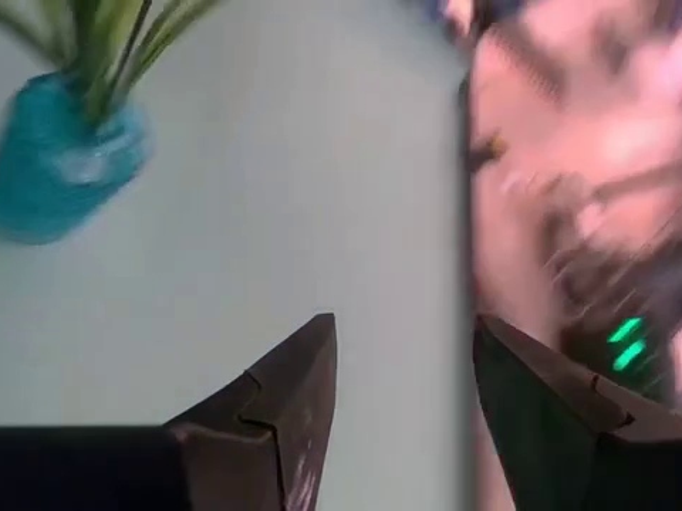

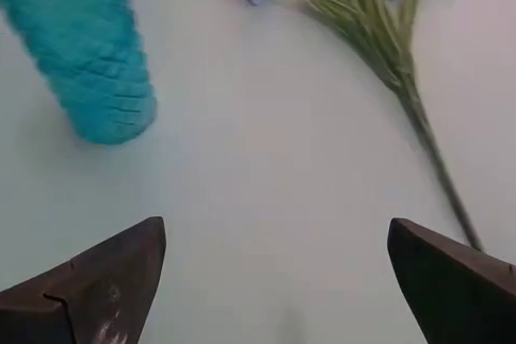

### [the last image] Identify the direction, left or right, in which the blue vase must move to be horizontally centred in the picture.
right

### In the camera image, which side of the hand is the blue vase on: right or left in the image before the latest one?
left

